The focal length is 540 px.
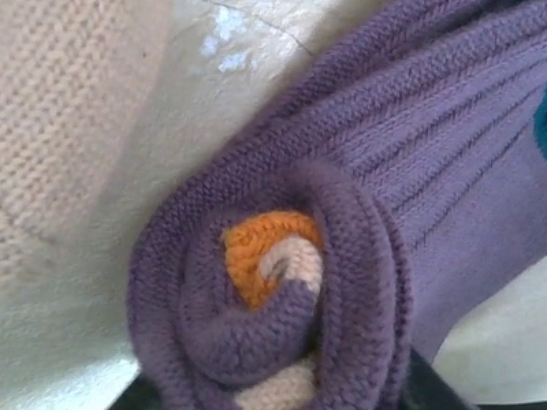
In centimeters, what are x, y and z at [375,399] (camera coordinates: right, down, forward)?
(1.2, 2.4, 6.6)

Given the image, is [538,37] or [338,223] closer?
[338,223]

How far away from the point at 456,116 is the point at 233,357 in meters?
0.06

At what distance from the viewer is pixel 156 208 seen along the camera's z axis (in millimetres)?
91

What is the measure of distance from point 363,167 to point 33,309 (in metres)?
0.06

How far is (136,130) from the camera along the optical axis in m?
0.09

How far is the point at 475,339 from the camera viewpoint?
0.509 feet

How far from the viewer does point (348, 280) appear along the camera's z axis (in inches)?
2.74

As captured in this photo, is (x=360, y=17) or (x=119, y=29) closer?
(x=119, y=29)

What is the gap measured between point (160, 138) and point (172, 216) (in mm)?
13

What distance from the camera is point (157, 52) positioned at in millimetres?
61

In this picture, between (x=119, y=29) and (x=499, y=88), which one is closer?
(x=119, y=29)

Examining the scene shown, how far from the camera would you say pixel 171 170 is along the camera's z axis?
9.2 centimetres

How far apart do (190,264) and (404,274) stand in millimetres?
32

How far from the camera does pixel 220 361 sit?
7.1 cm

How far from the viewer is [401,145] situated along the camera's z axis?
0.09 m

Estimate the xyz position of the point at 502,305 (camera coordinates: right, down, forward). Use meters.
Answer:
(0.066, 0.029, 0.156)

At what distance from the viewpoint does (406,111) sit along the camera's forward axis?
0.298 ft

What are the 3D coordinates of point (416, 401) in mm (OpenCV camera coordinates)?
(17, 23, 65)

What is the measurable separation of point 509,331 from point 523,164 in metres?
0.06
